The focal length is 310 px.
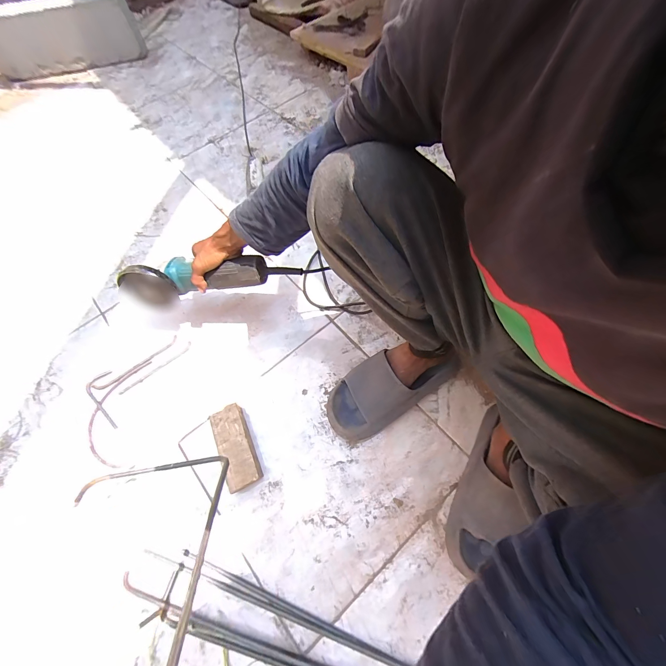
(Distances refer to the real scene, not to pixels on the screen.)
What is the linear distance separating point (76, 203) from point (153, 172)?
1.221ft

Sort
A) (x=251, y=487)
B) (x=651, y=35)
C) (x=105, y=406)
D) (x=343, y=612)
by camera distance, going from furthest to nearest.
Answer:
(x=105, y=406) > (x=251, y=487) > (x=343, y=612) > (x=651, y=35)

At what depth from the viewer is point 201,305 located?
74.7cm

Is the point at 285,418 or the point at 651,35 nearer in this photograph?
the point at 651,35

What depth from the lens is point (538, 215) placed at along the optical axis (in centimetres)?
19.6

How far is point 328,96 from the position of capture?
1.100 metres

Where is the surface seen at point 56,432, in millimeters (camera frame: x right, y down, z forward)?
(-565, 203, 626)

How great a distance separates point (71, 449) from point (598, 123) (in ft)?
2.810

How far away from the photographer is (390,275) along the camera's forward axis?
1.063ft

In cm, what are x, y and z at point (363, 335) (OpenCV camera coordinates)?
(6.8, 0.4, 68.2)

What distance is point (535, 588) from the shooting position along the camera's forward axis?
0.603 ft

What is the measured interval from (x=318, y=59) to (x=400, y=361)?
125.9 cm

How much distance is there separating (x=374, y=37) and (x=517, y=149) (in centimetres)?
125.9

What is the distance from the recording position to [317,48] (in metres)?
1.149

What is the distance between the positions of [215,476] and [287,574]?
0.204 m

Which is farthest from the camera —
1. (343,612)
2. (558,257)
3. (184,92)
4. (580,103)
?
(184,92)

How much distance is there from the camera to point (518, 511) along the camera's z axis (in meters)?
0.443

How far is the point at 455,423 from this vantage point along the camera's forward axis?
58.9cm

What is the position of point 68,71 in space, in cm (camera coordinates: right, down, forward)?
(-119.5, -118.5, 138.9)

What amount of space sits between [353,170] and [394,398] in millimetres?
395

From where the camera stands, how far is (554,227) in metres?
0.190

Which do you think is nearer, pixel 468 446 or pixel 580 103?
pixel 580 103

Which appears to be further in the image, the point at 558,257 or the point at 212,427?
the point at 212,427
